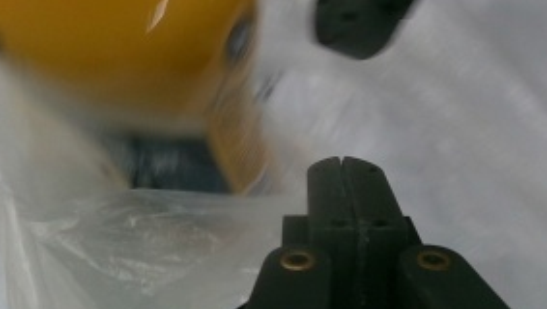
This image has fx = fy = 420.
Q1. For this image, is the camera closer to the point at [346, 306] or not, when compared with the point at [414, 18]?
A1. Yes.

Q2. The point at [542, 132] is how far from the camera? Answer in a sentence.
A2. The camera's distance to the point at [542, 132] comes out to 21.1 centimetres.

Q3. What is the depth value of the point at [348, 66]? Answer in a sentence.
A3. The point at [348, 66] appears at a camera distance of 23.4 centimetres.

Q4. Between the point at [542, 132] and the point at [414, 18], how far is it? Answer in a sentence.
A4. Between the point at [414, 18] and the point at [542, 132], the distance is 9.8 centimetres.

